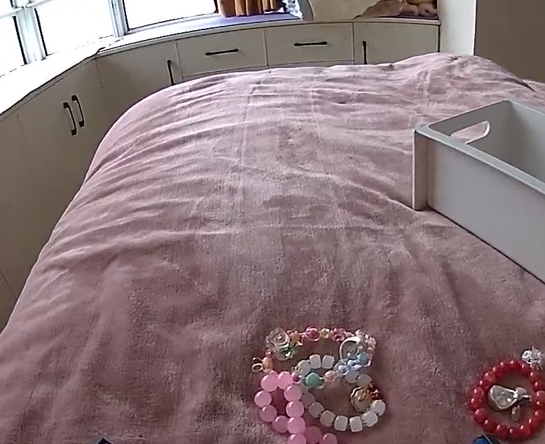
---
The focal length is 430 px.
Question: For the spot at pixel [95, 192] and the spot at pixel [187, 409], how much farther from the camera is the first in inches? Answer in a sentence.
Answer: The depth offset of the spot at pixel [95, 192] relative to the spot at pixel [187, 409] is 11.1 inches.

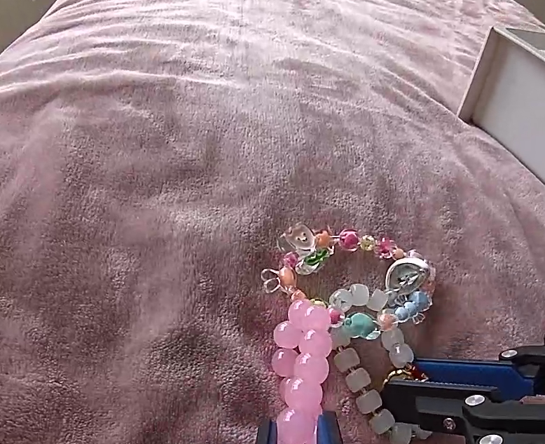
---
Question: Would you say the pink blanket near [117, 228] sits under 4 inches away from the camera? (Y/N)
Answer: N

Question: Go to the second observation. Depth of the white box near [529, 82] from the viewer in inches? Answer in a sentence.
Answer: Measured from the camera, the white box near [529, 82] is 11.3 inches away.

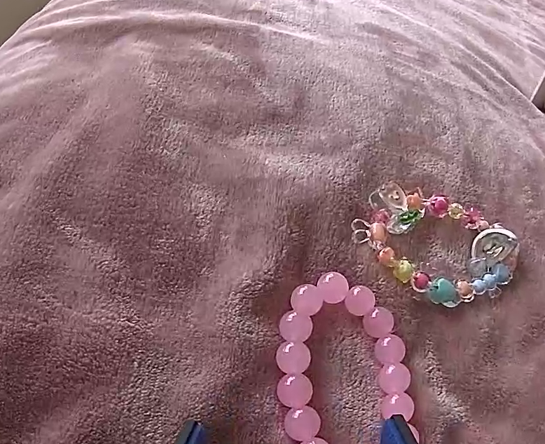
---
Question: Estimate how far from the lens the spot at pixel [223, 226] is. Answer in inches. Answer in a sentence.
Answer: The estimated depth of the spot at pixel [223, 226] from the camera is 6.6 inches.

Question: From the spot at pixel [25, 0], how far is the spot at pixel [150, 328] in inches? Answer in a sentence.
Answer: Measured in 3D, the distance from the spot at pixel [25, 0] to the spot at pixel [150, 328] is 42.9 inches.

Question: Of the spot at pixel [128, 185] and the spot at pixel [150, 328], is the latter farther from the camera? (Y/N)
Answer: N

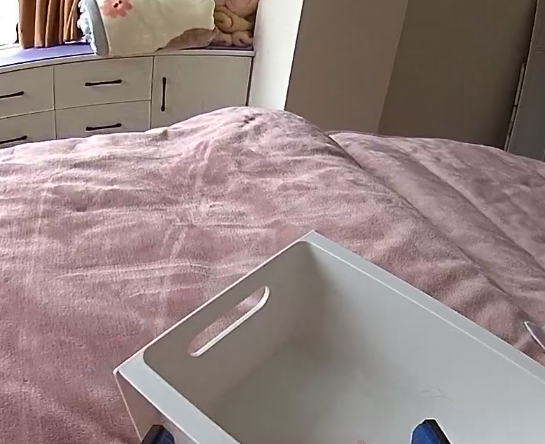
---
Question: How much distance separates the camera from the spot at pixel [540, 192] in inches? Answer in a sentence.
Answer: The depth of the spot at pixel [540, 192] is 34.2 inches.

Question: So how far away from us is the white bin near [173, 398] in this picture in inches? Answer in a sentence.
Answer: The estimated depth of the white bin near [173, 398] from the camera is 8.0 inches.

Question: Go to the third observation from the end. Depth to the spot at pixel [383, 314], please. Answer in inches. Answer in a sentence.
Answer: Seen from the camera, the spot at pixel [383, 314] lies at a depth of 7.2 inches.

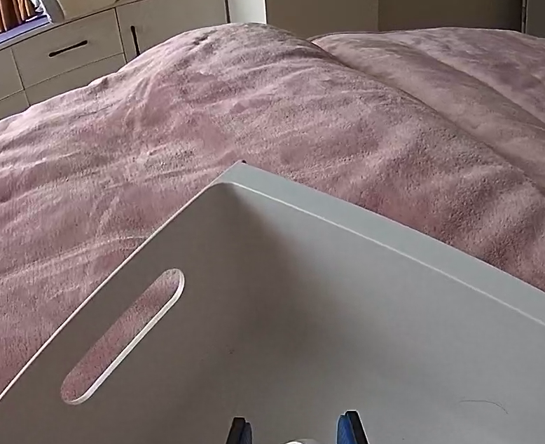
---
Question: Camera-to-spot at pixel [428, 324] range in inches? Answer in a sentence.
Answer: From the viewpoint of this photo, the spot at pixel [428, 324] is 6.4 inches away.

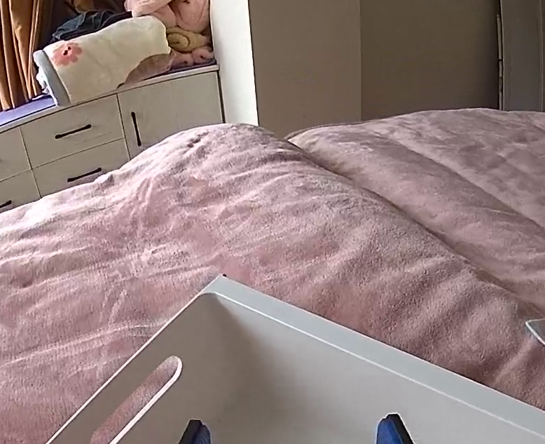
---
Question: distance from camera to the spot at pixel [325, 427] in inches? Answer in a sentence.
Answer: Relative to the camera, the spot at pixel [325, 427] sits at a depth of 10.2 inches.

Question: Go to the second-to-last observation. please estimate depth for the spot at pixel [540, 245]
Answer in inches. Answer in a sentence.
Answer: The camera sees the spot at pixel [540, 245] at a depth of 9.0 inches.

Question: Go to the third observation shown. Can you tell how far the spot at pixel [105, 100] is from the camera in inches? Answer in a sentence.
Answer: Along the camera's viewing axis, the spot at pixel [105, 100] is 8.1 inches out.

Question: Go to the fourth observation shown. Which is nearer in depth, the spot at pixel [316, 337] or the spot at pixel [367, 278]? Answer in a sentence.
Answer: Looking at the spot at pixel [316, 337] and the spot at pixel [367, 278], what sits nearer the lens is the spot at pixel [367, 278].

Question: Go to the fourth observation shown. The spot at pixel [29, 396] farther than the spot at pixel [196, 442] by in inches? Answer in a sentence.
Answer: From the camera, the spot at pixel [29, 396] is more distant than the spot at pixel [196, 442] by 3.5 inches.

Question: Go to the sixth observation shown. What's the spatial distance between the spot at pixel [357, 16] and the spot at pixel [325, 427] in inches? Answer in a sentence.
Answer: The distance of the spot at pixel [357, 16] from the spot at pixel [325, 427] is about 52.3 inches.

